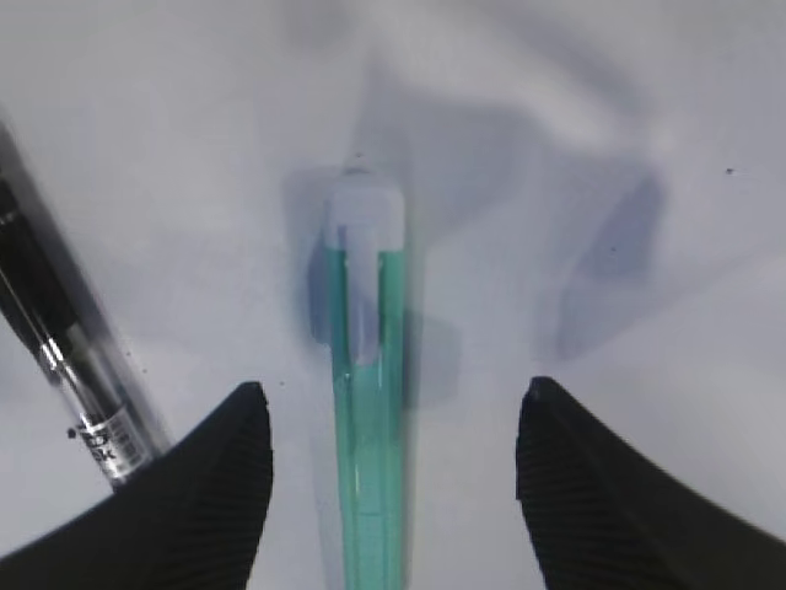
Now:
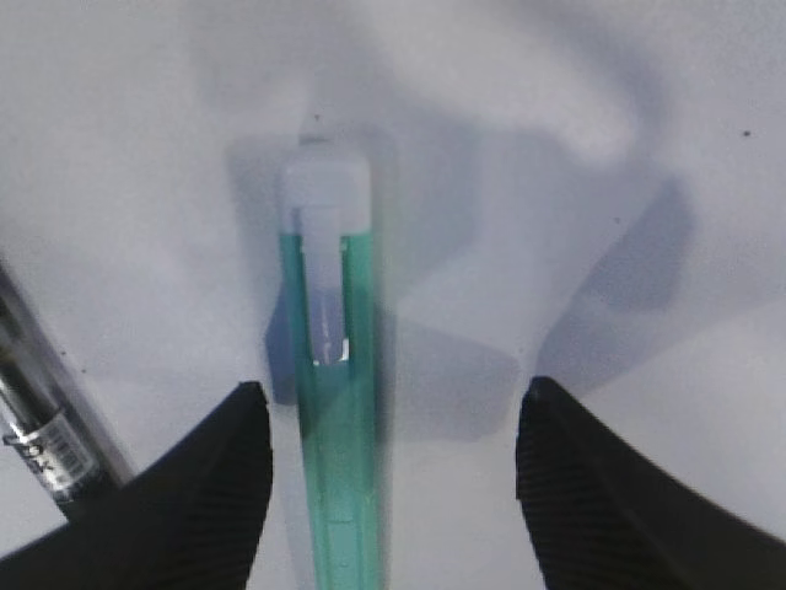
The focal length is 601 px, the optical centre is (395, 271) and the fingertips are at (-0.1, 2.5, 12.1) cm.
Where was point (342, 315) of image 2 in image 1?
[377, 322]
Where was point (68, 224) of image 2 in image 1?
[141, 239]
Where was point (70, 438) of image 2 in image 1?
[130, 430]
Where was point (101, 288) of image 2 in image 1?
[166, 295]
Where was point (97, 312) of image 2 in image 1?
[161, 317]
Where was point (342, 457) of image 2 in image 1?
[371, 451]
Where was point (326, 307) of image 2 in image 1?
[363, 315]
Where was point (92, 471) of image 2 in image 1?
[147, 461]
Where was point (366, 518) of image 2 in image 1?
[392, 509]
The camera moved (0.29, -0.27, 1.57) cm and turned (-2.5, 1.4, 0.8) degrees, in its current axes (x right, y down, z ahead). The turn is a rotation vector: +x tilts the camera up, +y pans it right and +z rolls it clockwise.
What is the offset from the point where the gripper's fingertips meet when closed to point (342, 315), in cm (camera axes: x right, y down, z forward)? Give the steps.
Match in image 1: (377, 322)
Lens distortion: small
Without the rotation = (377, 322) rotated by (2.5, -1.4, -0.8) degrees = (363, 296)
Parallax in x = 363 − 342 = 21 px
Pixels from centre = 363 − 395 = -32 px
Depth = (focal length × move right − pixels from centre × move ahead) ÷ parallax = (601 × 0.29 − (-32) × 1.57) ÷ 21 = (174.29 − (-50.24)) ÷ 21 = 224.53 ÷ 21 = 10.7 cm
Right of the camera = (x − centre x) × depth ÷ focal length = (342 − 395) × 10.7 ÷ 601 = -0.9 cm
Down from the camera = (y − centre y) × depth ÷ focal length = (315 − 271) × 10.7 ÷ 601 = 0.8 cm
Offset = (right, down, depth) − fingertips = (-0.9, 0.8, 10.7) − (-0.1, 2.5, 12.1) = (-0.8, -1.7, -1.4) cm
If I closed now, would that point be between the fingertips? no
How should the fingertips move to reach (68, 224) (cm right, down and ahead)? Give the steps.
Match in image 1: (141, 239)
Lens distortion: small
Without the rotation = (141, 239) rotated by (2.5, -1.4, -0.8) degrees = (122, 216)
Parallax in x = 122 − 68 = 54 px
Pixels from centre = 122 − 395 = -273 px
Depth = (focal length × move right − pixels from centre × move ahead) ÷ parallax = (601 × 0.29 − (-273) × 1.57) ÷ 54 = (174.29 − (-428.61)) ÷ 54 = 602.9 ÷ 54 = 11.2 cm
Right of the camera = (x − centre x) × depth ÷ focal length = (68 − 395) × 11.2 ÷ 601 = -6.1 cm
Down from the camera = (y − centre y) × depth ÷ focal length = (224 − 271) × 11.2 ÷ 601 = -0.9 cm
Offset = (right, down, depth) − fingertips = (-6.1, -0.9, 11.2) − (-0.1, 2.5, 12.1) = (-6.0, -3.4, -0.9) cm
If I closed now, would that point be between the fingertips? no
